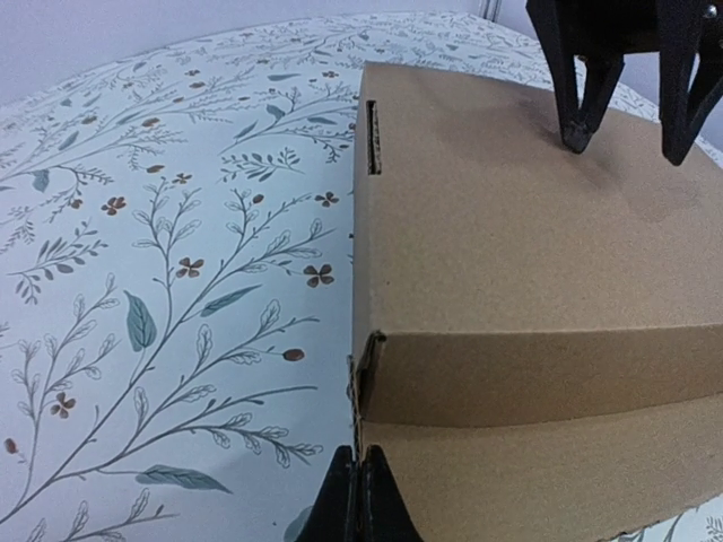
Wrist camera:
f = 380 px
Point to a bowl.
not in the image
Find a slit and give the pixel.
(375, 136)
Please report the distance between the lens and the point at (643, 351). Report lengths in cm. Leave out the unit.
9.8
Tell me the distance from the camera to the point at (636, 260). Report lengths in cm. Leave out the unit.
10.9
